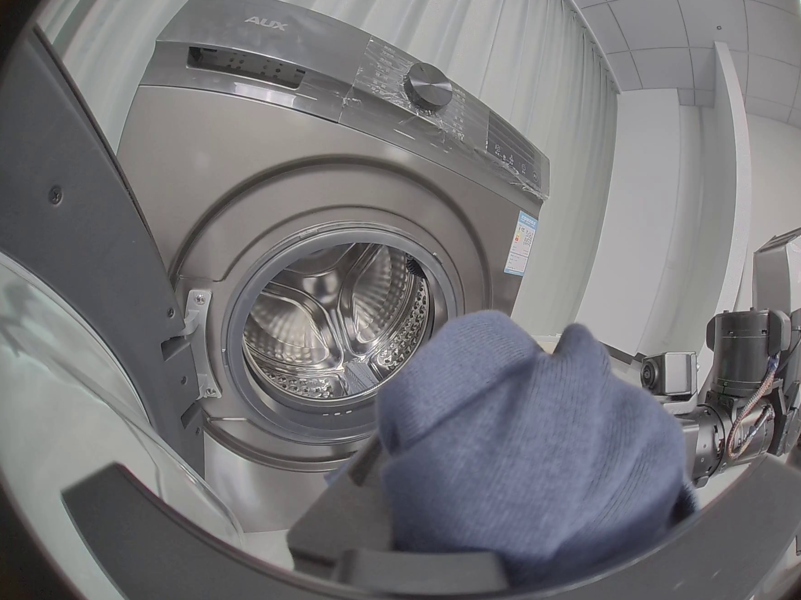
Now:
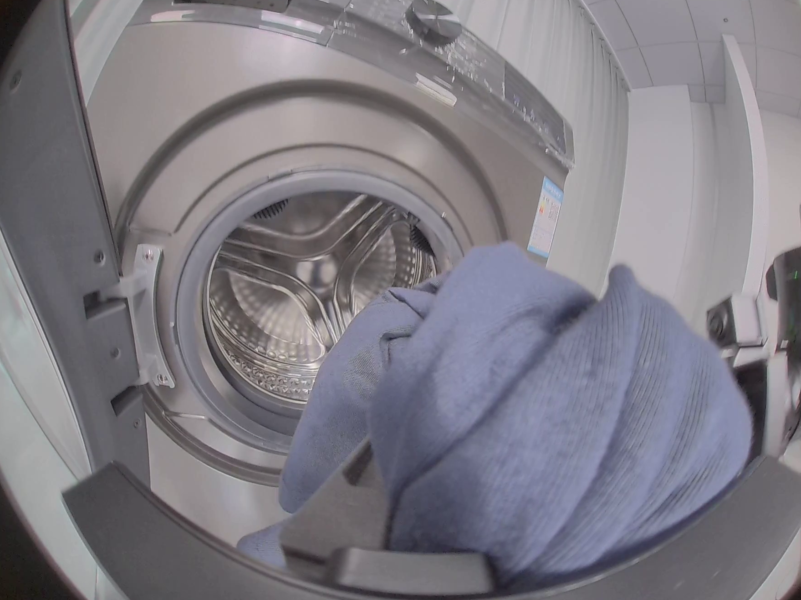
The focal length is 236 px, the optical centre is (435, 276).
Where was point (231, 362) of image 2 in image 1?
[260, 371]
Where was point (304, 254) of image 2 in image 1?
[310, 272]
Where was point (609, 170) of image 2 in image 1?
[595, 172]
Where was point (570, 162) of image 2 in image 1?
[545, 195]
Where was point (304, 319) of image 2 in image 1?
[309, 323]
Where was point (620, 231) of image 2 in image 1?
[605, 231]
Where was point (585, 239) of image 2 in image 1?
[570, 239]
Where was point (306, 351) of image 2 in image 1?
[311, 353]
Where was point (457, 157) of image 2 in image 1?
[445, 206]
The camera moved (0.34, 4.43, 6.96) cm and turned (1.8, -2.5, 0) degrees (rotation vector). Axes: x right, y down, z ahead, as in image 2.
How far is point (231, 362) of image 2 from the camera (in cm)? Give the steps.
Same point in image 1: (260, 371)
Lens distortion: too large to triangulate
Depth ≈ 22.2 cm
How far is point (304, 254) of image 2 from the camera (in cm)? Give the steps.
Same point in image 1: (310, 272)
Lens distortion: too large to triangulate
Depth ≈ 43.2 cm
